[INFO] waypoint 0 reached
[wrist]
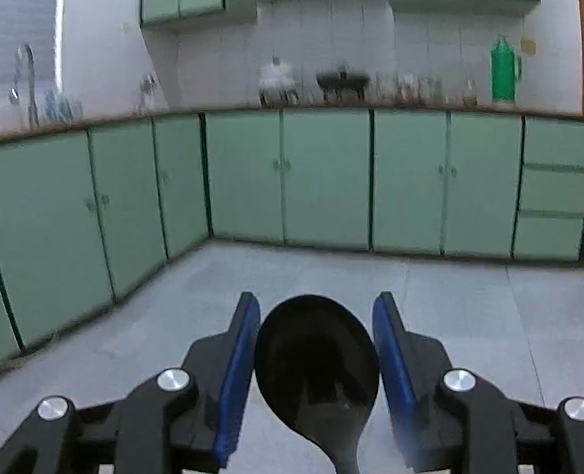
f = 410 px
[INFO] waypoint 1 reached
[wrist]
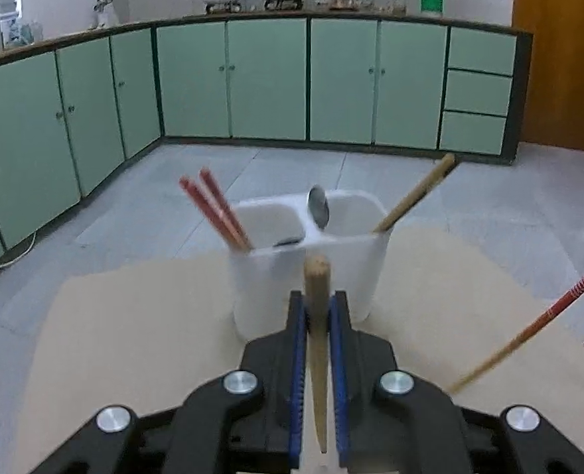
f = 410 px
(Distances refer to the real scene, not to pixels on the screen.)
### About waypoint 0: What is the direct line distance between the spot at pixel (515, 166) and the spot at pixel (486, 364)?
100 cm

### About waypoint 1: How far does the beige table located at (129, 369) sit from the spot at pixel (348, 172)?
Just about 177 cm.

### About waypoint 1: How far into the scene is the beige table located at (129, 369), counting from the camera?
That's 36 cm.

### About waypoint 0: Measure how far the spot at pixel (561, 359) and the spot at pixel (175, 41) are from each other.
I'd say 297 cm.

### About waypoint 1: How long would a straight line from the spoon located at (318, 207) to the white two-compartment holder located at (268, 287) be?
It's about 8 cm.

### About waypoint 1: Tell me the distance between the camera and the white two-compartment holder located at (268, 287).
Around 34 cm.

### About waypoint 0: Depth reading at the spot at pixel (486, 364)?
Approximately 117 cm.

